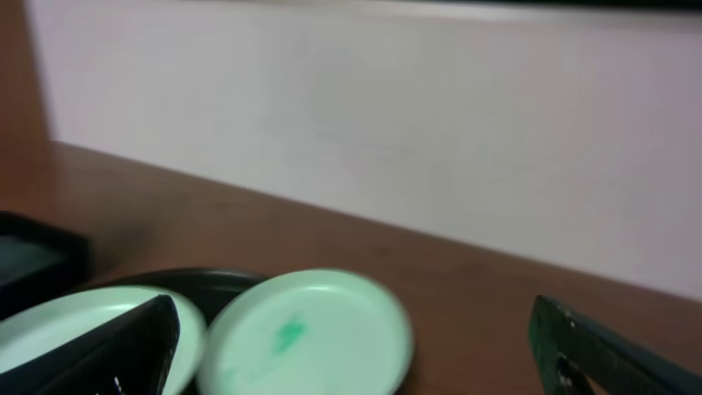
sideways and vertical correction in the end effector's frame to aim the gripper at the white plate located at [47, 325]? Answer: left: 0.287 meters / down: 0.180 meters
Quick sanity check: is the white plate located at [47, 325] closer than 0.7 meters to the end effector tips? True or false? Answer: true
